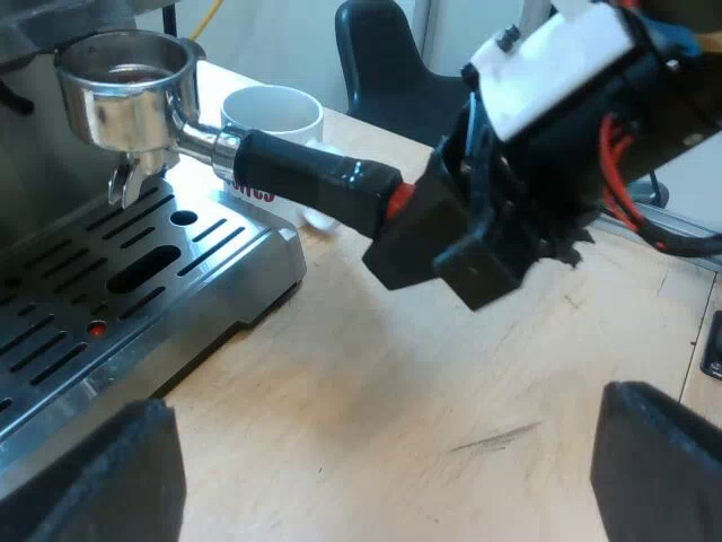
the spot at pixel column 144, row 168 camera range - 34.8 cm.
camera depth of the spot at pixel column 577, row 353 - 50.3 cm.
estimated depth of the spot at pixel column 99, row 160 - 47.1 cm.
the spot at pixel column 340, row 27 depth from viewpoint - 110.8 cm.
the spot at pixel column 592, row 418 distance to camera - 45.8 cm.
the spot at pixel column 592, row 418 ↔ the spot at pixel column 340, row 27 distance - 84.7 cm.
